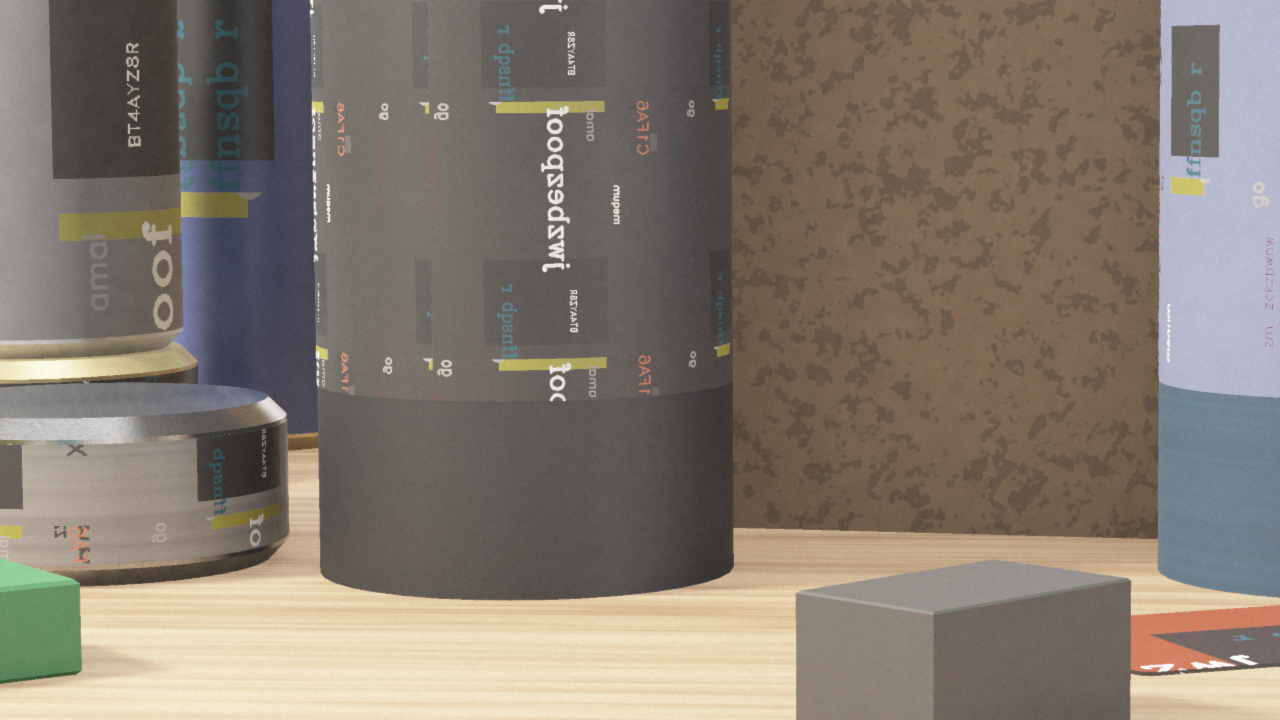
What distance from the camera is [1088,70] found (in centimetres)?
73.0

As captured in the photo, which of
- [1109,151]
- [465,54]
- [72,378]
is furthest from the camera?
[72,378]

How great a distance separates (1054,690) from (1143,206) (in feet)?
0.772

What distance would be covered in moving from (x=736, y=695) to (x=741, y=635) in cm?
5.9

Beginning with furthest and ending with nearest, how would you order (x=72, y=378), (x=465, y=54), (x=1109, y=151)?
(x=72, y=378) > (x=1109, y=151) > (x=465, y=54)

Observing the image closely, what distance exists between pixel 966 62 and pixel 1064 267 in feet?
0.167

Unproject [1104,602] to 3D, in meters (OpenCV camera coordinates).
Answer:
(0.074, 0.039, 0.523)

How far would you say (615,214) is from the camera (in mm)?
656

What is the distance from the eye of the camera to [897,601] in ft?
1.660

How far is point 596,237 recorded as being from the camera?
65.5 cm

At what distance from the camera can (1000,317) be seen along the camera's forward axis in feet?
2.428

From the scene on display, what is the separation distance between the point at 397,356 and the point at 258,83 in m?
0.261

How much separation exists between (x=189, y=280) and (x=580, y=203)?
0.287m

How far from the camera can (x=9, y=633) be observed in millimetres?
573

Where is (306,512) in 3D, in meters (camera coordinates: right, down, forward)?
(-0.080, 0.037, 0.791)

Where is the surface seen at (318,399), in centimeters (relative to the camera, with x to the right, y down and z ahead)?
(-6.8, 0.8, 69.1)

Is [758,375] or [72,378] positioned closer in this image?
[758,375]

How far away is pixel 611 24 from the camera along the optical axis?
2.140 ft

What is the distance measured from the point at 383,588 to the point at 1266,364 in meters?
0.183

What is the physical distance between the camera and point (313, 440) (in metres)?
0.920

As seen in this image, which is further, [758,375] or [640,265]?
[758,375]

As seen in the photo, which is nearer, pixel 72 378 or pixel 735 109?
pixel 735 109

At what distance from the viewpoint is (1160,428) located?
0.685 metres
